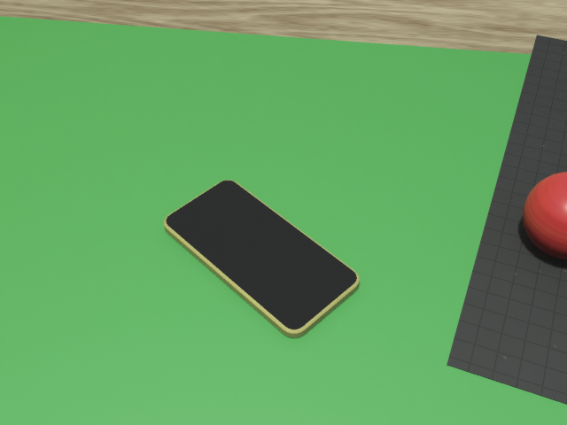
What distance separates the phone at column 262, row 257 from the camera, in inches? Leave out the unit.
=> 19.8
What distance separates the spot at pixel column 466, row 272 from the camera, in inches? Leave out the unit.
=> 19.8
What distance separates the spot at pixel column 282, row 247 from the camera, in inches? Leave out the unit.
=> 20.1
What distance separates the spot at pixel column 231, row 219 from the camera, in inches? Leave out the unit.
=> 20.9
What distance separates the spot at pixel column 300, row 282 from the camera, in inches? Leave out the unit.
=> 19.2
What distance separates the spot at pixel column 490, row 416 from the camera, in inches? Leave out the unit.
=> 16.7
